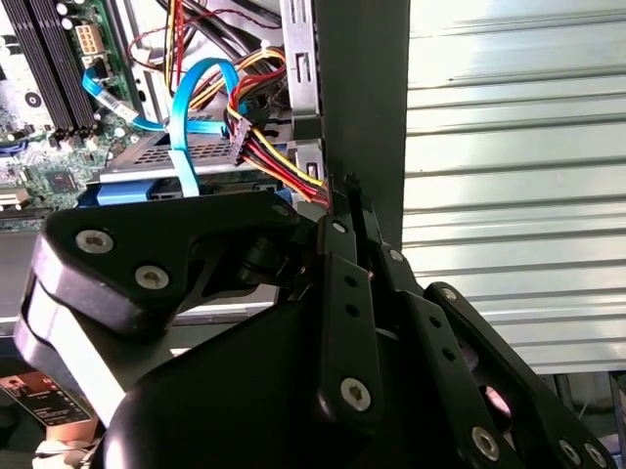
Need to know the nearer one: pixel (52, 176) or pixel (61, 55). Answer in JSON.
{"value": "pixel (61, 55)"}
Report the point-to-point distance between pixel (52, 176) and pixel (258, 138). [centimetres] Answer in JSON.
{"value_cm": 27.2}
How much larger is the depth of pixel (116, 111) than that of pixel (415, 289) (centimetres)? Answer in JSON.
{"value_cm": 15.1}
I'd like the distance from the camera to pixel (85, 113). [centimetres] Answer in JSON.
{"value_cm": 30.8}
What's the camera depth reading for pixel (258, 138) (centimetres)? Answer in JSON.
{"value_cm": 16.8}
